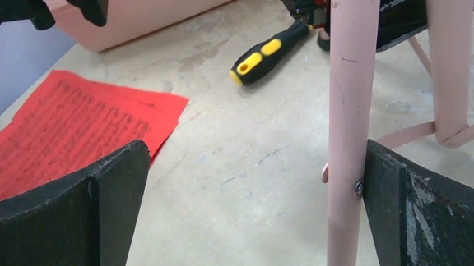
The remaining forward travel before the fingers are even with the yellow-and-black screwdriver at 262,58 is 0.190 meters.
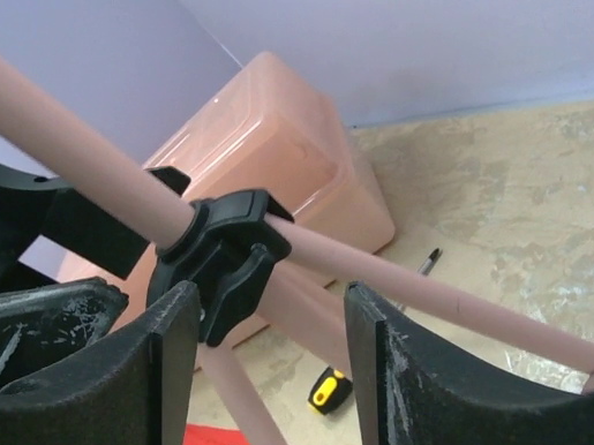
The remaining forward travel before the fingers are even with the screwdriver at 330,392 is 0.098 meters.
